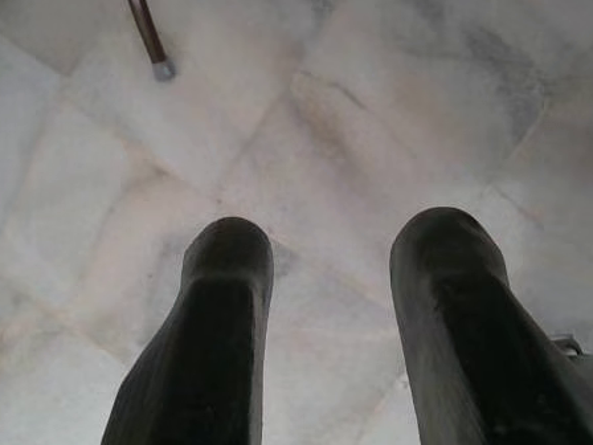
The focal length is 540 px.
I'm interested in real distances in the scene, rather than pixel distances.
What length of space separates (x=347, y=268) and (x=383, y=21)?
293mm

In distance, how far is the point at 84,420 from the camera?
26.93 inches

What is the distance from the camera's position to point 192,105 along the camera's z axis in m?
0.67

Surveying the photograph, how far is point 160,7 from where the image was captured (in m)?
0.69

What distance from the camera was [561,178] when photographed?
596 mm

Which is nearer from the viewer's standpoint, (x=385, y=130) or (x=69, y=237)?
(x=385, y=130)

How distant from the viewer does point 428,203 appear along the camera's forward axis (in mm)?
619

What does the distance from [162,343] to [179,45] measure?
66.7cm

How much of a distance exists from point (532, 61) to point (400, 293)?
0.60 m

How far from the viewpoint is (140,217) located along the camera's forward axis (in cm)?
67.9

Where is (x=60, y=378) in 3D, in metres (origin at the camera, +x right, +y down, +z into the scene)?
(-0.303, 0.200, 0.692)

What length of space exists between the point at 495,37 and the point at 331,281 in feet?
1.10

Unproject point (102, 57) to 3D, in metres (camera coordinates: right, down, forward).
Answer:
(-0.251, -0.213, 0.700)

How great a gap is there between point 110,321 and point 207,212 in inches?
7.32

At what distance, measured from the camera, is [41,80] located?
2.350ft

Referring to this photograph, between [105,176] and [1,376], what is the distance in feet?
0.98

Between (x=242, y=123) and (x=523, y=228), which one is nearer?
(x=523, y=228)

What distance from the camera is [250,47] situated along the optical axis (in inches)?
26.16

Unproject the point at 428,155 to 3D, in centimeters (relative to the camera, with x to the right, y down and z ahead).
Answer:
(15.0, -7.6, 62.1)

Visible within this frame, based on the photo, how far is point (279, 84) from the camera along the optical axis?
656 mm
